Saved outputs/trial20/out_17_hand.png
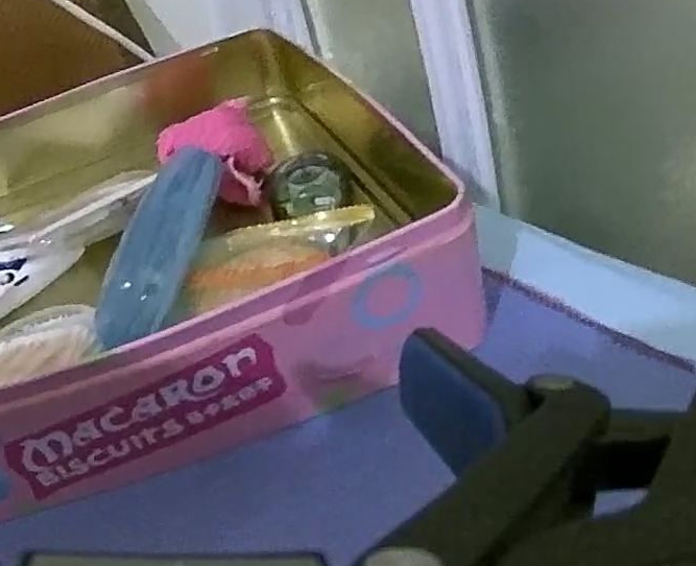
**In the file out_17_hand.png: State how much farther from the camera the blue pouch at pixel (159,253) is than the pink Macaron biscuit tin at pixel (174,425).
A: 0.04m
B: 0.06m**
B: 0.06m

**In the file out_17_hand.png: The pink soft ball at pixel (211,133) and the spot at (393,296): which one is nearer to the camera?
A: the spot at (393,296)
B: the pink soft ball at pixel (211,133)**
A: the spot at (393,296)

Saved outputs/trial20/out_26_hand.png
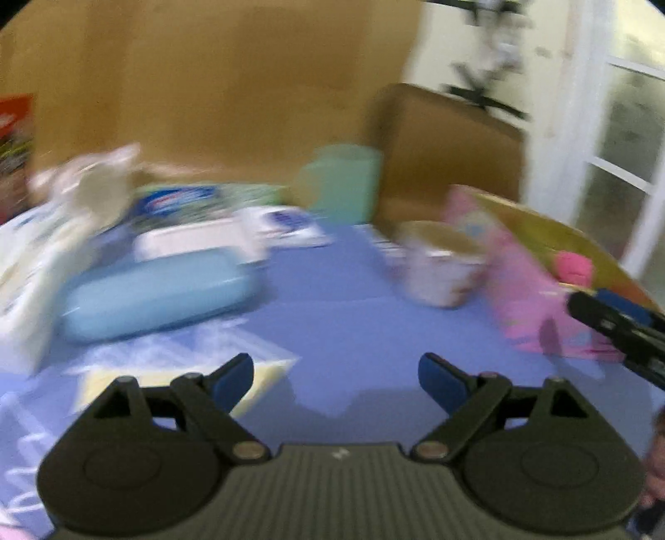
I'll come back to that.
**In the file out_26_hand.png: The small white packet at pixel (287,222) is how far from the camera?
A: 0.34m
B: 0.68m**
A: 0.34m

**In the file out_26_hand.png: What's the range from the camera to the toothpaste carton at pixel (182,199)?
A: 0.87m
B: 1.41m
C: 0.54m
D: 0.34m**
D: 0.34m

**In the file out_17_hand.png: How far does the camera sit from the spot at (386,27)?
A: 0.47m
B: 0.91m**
A: 0.47m

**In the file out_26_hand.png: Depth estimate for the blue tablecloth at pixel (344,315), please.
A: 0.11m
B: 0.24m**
B: 0.24m

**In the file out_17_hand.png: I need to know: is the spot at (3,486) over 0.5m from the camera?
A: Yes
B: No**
B: No

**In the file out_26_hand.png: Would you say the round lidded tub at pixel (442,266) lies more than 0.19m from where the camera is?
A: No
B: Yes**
B: Yes

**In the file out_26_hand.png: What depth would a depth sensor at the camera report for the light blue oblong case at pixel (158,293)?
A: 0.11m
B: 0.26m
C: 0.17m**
C: 0.17m

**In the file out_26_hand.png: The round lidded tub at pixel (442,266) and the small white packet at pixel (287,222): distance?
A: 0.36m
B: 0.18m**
B: 0.18m

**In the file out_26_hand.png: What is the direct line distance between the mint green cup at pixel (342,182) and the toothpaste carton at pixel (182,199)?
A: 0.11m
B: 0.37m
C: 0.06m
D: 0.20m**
D: 0.20m

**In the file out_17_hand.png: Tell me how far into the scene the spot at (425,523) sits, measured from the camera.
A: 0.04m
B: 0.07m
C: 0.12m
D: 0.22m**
B: 0.07m

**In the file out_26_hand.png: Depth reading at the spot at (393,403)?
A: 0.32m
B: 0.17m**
B: 0.17m

